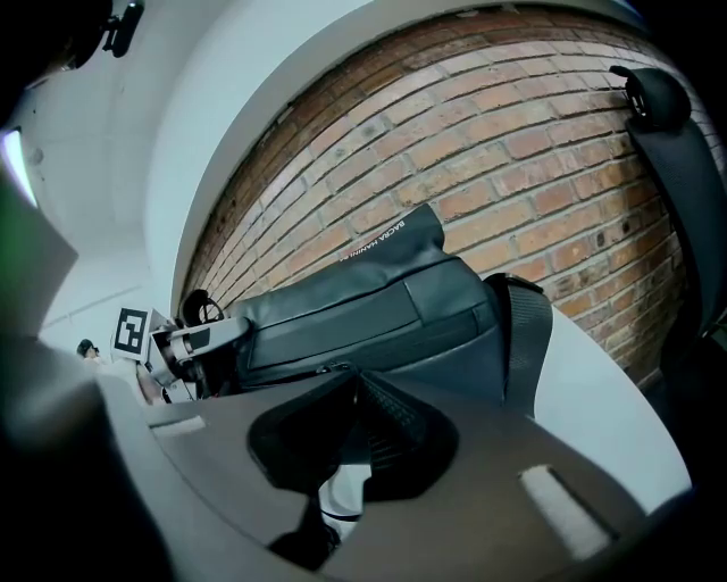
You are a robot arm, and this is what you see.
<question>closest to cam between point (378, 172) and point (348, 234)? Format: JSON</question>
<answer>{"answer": "point (378, 172)"}</answer>
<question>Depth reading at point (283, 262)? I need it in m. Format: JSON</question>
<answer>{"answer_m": 0.505}</answer>
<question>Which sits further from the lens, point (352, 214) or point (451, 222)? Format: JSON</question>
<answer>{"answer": "point (352, 214)"}</answer>
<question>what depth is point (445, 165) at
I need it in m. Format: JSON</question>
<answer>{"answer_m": 0.272}</answer>
